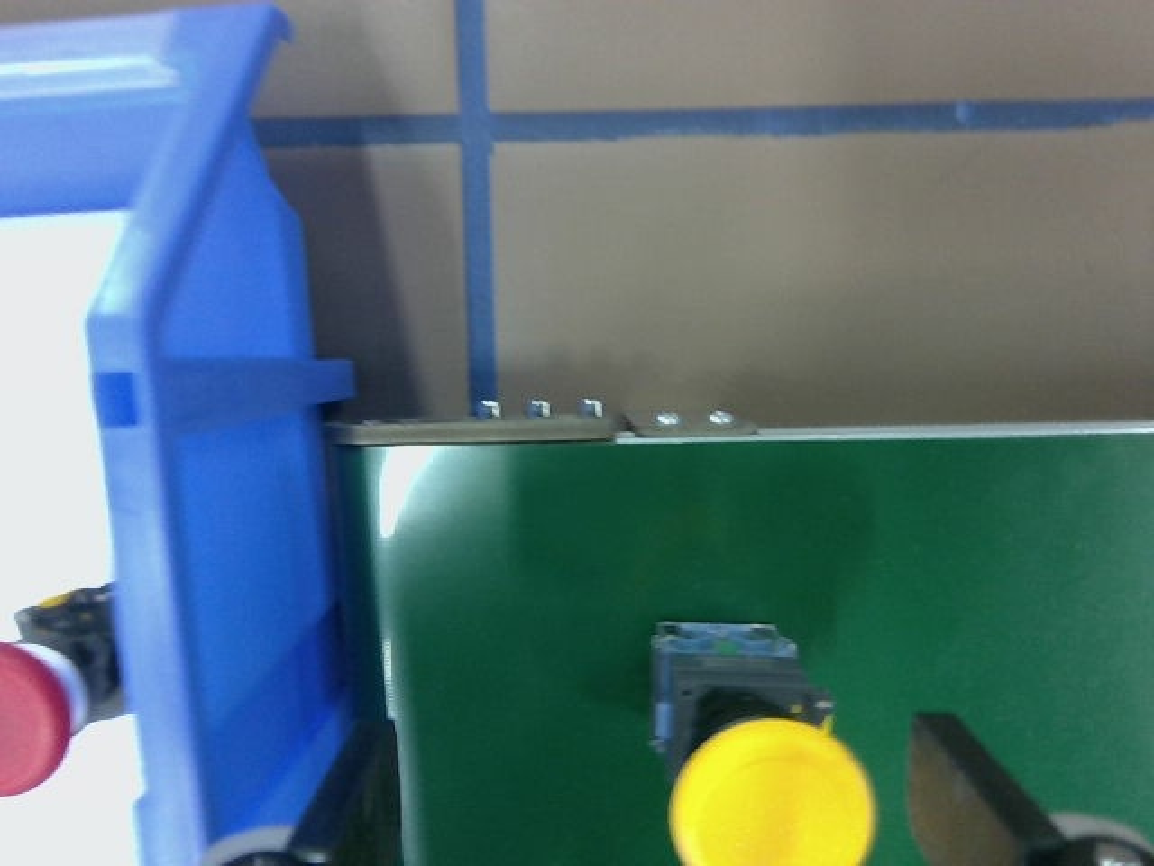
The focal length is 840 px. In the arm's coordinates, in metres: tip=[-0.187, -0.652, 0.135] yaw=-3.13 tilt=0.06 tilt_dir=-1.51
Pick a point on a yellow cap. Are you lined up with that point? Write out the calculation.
Yellow cap: at (770, 792)
Where the gripper would land: (629, 628)
Offset right in the picture ≈ 0.025 m
Offset up in the picture ≈ -0.015 m
Picture right, in the arm's axes = (cos(yaw), sin(yaw)) = (cos(-3.13), sin(-3.13)) = (-1.000, -0.012)
Picture up, in the arm's axes = (-sin(yaw), cos(yaw)) = (0.012, -1.000)
Move = offset right × picture right + offset up × picture up = 0.025 × (-1.000, -0.012) + (-0.015) × (0.012, -1.000) = (-0.025, 0.015) m
Goal = tip + move = (-0.187, -0.652) + (-0.025, 0.015) = (-0.212, -0.637) m
Distance to move = √((-0.025)² + 0.015²) = 0.029 m
Lined up (within 0.02 m)? 0.029 ≥ 0.02, so no
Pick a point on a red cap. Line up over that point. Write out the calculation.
Red cap: at (33, 702)
Where the gripper would land: (629, 628)
Offset right in the picture ≈ -0.141 m
Offset up in the picture ≈ -0.003 m
Picture right, in the arm's axes = (cos(yaw), sin(yaw)) = (cos(-3.13), sin(-3.13)) = (-1.000, -0.012)
Picture up, in the arm's axes = (-sin(yaw), cos(yaw)) = (0.012, -1.000)
Move = offset right × picture right + offset up × picture up = -0.141 × (-1.000, -0.012) + (-0.003) × (0.012, -1.000) = (0.141, 0.005) m
Goal = tip + move = (-0.187, -0.652) + (0.141, 0.005) = (-0.046, -0.647) m
Distance to move = √(0.141² + 0.005²) = 0.141 m
Already lined up (within 0.02 m)? 0.141 ≥ 0.02, so no
